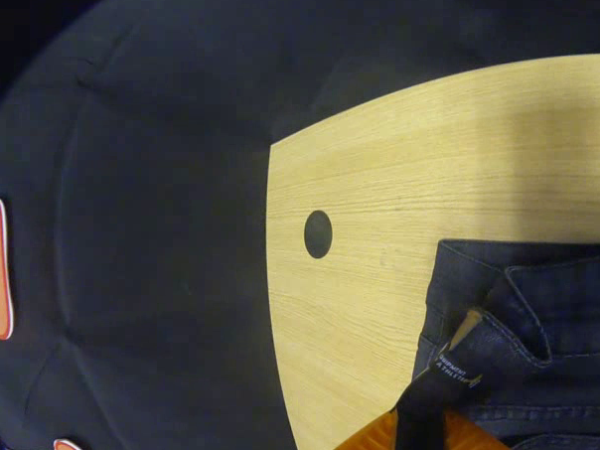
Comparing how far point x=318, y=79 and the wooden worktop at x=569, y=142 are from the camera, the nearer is the wooden worktop at x=569, y=142.
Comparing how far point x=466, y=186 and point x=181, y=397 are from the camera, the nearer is point x=466, y=186.
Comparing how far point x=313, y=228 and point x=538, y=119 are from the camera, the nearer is point x=538, y=119.
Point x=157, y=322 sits 0.392m from the camera.
